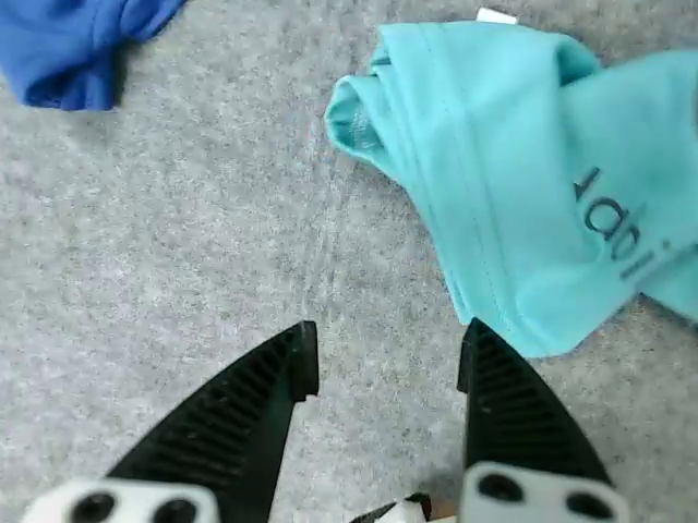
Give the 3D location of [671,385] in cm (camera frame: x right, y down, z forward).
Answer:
(14.0, 5.4, 20.7)

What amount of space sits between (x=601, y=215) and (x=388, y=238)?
7.7cm

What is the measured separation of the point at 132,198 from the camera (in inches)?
8.32

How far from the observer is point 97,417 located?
0.24 m

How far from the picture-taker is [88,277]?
22.2 centimetres

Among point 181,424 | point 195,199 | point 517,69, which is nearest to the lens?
point 181,424

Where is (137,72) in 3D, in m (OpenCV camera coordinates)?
(-0.079, -0.073, 0.198)

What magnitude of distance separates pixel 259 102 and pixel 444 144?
0.08m

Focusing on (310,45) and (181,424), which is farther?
(310,45)

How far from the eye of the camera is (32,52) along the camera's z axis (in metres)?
0.19

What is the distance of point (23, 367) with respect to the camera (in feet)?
0.77

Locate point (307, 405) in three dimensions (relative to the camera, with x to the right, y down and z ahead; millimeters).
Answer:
(-13, 69, 226)

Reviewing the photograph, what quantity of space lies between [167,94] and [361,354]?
0.14 metres

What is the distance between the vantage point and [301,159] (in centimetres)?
19.9

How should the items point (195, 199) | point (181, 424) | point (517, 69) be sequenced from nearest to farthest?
1. point (181, 424)
2. point (517, 69)
3. point (195, 199)

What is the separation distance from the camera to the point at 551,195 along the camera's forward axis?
16.7cm

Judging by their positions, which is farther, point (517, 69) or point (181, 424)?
point (517, 69)

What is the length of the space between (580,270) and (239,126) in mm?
139

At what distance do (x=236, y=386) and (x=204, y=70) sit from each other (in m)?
0.14

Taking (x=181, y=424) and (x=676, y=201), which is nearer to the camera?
(x=181, y=424)

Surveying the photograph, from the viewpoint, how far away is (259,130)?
19.8 cm

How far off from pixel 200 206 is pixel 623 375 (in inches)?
7.50

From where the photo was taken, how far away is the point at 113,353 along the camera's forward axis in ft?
0.75
